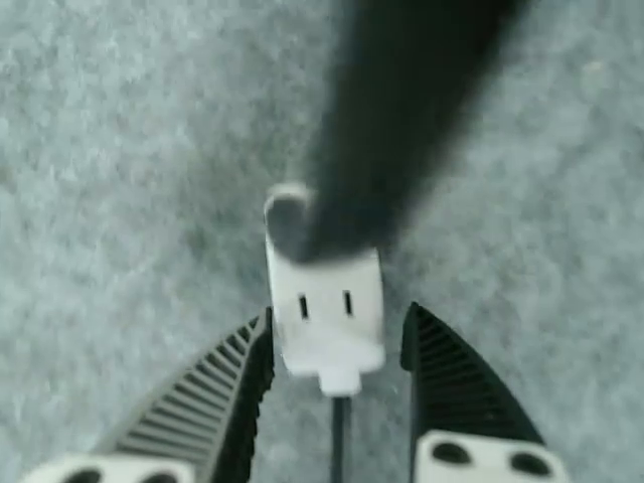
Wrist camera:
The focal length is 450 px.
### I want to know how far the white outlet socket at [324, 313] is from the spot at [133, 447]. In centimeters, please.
about 5.7cm

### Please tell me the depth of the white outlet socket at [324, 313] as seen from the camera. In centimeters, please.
about 12.1cm

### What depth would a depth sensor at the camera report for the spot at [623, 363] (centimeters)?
about 12.9cm

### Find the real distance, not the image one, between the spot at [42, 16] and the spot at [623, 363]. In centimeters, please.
about 20.9cm

